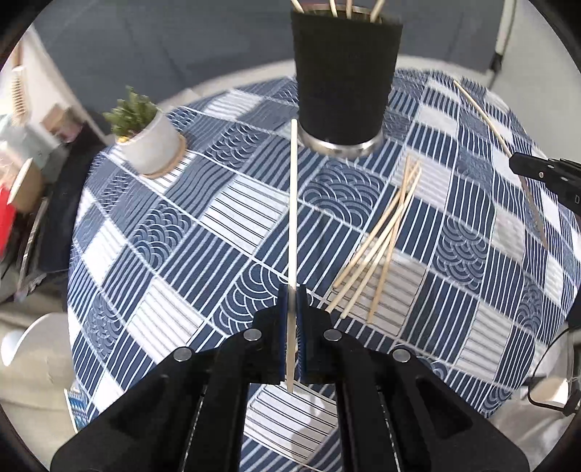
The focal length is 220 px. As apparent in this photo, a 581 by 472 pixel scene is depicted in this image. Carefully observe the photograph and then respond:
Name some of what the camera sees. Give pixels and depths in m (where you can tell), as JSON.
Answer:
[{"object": "black cup", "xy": [343, 76], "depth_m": 0.156}, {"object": "small potted plant", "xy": [145, 134], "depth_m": 0.199}, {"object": "blue patterned cloth", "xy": [182, 236], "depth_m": 0.220}, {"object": "wooden chopstick", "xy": [292, 203]}]

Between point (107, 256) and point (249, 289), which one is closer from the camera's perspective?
point (249, 289)

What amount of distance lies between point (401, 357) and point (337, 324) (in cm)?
11.5

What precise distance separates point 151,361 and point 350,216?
250 millimetres

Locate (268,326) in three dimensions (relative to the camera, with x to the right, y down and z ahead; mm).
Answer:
(-9, 37, 87)

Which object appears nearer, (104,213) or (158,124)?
(158,124)

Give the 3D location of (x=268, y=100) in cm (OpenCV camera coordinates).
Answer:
(-3.3, -21.4, 30.3)

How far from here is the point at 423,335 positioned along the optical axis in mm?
161

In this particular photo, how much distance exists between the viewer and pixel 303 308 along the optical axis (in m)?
0.10

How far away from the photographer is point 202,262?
206 mm

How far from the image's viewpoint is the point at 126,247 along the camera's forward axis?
0.22m

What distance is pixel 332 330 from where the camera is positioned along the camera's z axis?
8.2 cm

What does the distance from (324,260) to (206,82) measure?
42.1cm

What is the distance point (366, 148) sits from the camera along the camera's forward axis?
0.24 metres

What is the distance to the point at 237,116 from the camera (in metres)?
0.29

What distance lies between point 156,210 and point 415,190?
30.5 cm

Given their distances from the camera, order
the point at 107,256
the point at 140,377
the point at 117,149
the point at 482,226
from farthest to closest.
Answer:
the point at 117,149 → the point at 107,256 → the point at 482,226 → the point at 140,377

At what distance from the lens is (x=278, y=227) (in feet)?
0.70
